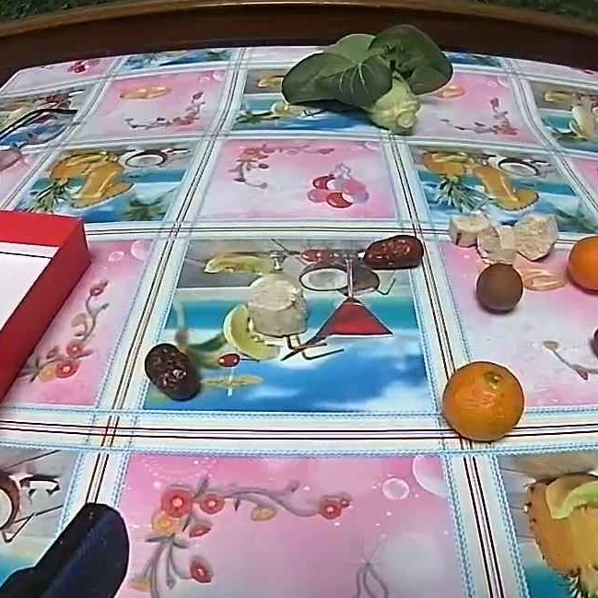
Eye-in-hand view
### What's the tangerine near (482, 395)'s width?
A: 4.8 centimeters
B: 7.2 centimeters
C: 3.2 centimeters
C

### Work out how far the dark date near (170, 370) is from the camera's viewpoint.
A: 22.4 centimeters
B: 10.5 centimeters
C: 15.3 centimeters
A

